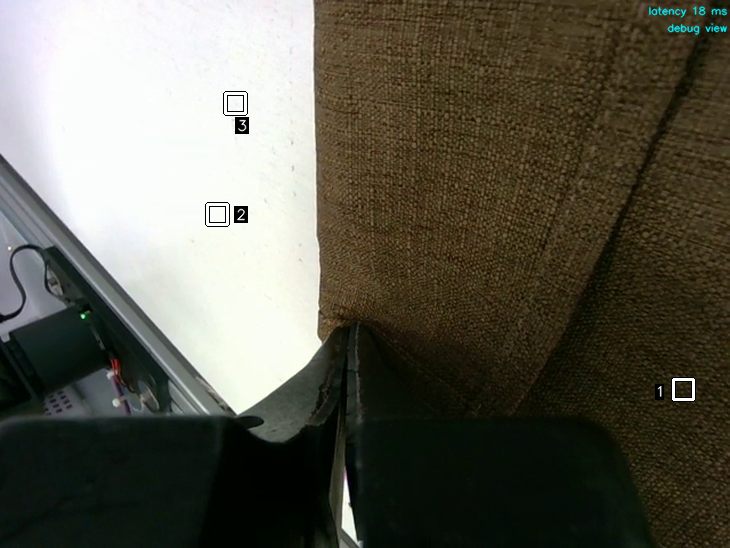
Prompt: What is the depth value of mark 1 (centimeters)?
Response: about 8.8 centimetres

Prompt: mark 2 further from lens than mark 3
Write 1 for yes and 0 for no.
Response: 1

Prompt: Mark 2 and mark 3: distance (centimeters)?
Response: about 5.1 centimetres

